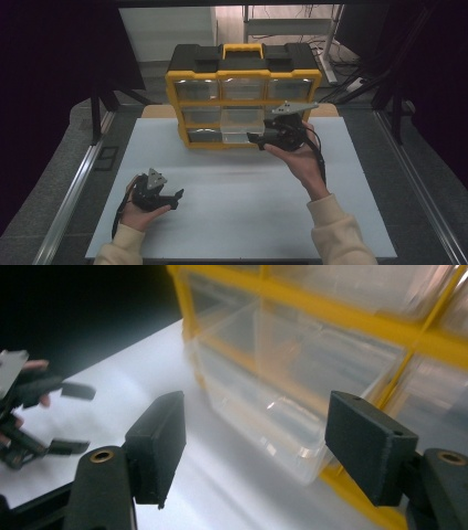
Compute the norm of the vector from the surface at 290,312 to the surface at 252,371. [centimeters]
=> 9.6 centimetres
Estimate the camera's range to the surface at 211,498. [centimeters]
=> 29.5 centimetres
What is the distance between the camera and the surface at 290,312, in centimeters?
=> 19.7 centimetres
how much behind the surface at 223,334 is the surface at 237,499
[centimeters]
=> 9.2 centimetres
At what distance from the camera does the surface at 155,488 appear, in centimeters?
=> 7.1 centimetres
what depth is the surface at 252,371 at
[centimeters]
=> 28.1 centimetres
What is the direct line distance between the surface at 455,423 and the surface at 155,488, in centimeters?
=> 20.1 centimetres
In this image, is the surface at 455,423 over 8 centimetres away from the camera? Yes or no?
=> yes
